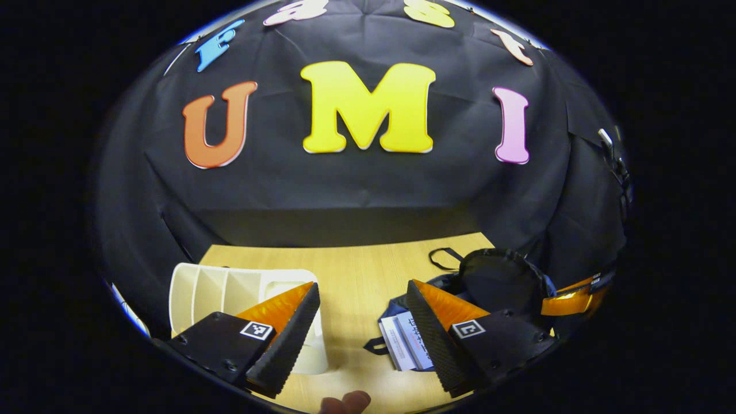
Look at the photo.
**Which of the two, the wooden desk at <356, 270> or the books at <405, 341>, is further from the camera? Answer in a sentence.**
Between the books at <405, 341> and the wooden desk at <356, 270>, the one that lies farther from the camera is the wooden desk.

**Give me the depth of the white bookshelf at <229, 287>. A rough figure will do. Answer in a sentence.**
In this image, the depth of the white bookshelf at <229, 287> is roughly 24 centimeters.

**Does point <325, 217> fall at a range of less than 100 centimeters from the camera? Return a boolean.**
True

**Hey, which is nearer the camera, point <490, 202> or point <335, 92>? Answer in a sentence.**
When point <490, 202> and point <335, 92> are compared by distance to the camera, the closer is point <335, 92>.

**Compare the depth of point <444, 118> and point <403, 203>; which is closer to the camera? Answer in a sentence.**
Between point <444, 118> and point <403, 203>, the one more in the foreground is point <444, 118>.

